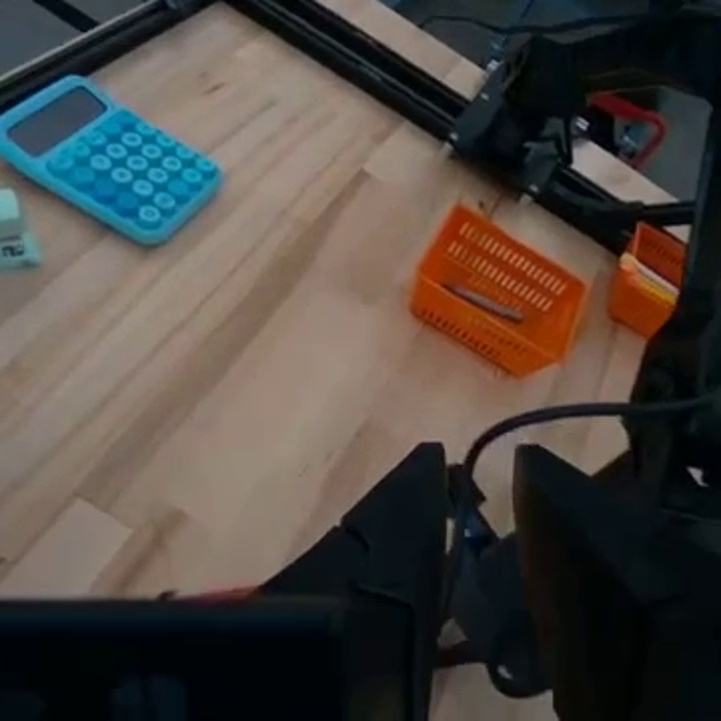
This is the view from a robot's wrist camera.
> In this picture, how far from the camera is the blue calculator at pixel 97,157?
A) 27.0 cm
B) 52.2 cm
B) 52.2 cm
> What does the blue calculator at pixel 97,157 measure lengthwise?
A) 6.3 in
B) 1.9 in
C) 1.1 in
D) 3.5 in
A) 6.3 in
